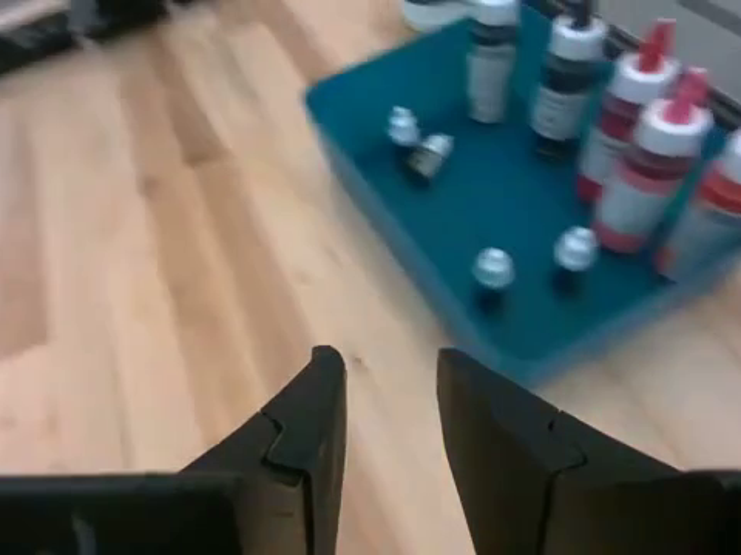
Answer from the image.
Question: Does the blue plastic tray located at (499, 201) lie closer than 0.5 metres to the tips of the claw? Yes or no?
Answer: yes

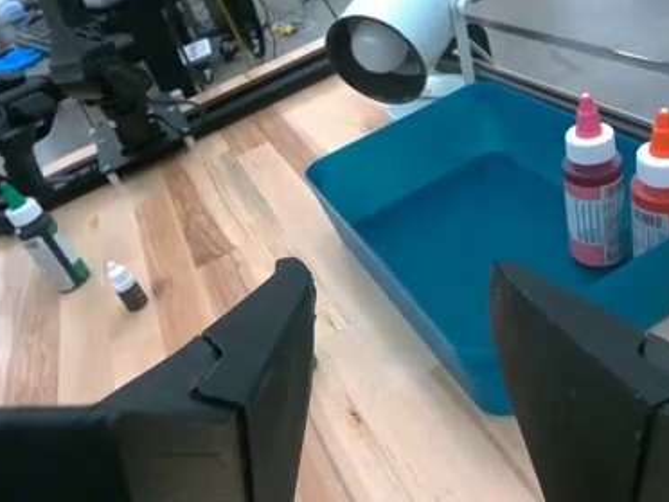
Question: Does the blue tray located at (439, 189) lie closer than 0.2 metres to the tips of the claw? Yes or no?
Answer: no

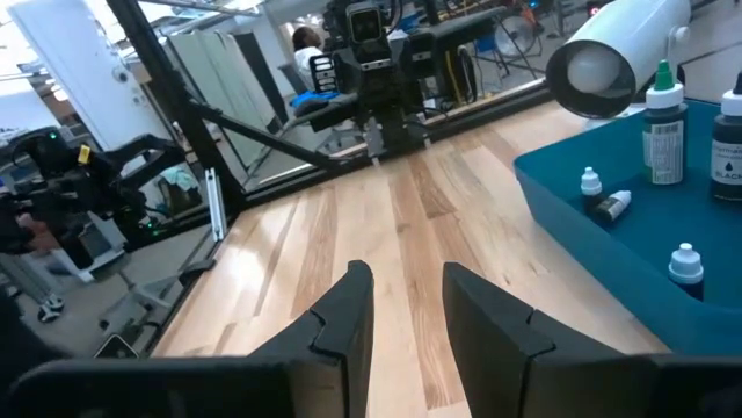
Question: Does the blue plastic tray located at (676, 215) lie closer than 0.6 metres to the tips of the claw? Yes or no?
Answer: yes

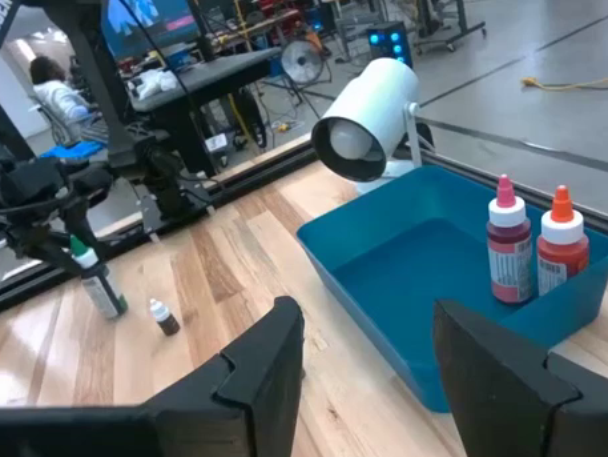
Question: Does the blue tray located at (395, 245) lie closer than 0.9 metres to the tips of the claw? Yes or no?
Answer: yes

